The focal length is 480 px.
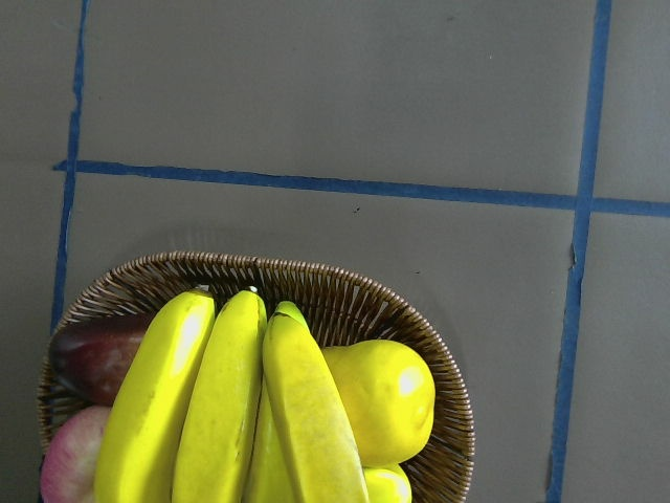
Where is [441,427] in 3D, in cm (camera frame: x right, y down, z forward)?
(7.1, 12.0, 32.8)

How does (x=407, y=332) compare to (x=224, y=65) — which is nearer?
(x=407, y=332)

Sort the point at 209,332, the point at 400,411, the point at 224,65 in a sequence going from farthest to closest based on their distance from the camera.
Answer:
1. the point at 224,65
2. the point at 209,332
3. the point at 400,411

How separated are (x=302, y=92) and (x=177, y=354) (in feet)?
0.70

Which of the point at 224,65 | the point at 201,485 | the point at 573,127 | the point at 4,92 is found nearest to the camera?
the point at 201,485

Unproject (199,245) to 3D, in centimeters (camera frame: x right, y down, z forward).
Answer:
(-10.9, -0.3, 38.5)

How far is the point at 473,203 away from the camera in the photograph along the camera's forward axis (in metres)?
0.35

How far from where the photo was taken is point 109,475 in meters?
0.28

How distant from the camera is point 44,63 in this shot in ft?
1.34

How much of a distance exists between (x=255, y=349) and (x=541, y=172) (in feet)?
0.76

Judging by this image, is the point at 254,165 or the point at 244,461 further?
the point at 254,165

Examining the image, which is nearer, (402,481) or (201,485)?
(201,485)

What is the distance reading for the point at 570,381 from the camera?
1.123 feet

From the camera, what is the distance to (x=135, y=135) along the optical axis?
394 mm

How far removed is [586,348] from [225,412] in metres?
0.25

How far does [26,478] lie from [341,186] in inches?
14.30

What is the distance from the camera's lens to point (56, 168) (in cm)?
40.6

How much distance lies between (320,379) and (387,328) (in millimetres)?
81

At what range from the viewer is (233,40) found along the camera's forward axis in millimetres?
381

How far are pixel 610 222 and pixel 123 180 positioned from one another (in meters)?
0.37

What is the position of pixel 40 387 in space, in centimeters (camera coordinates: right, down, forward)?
(-22.0, 10.2, 35.9)

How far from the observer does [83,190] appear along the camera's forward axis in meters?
0.40

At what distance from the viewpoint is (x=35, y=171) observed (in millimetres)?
409
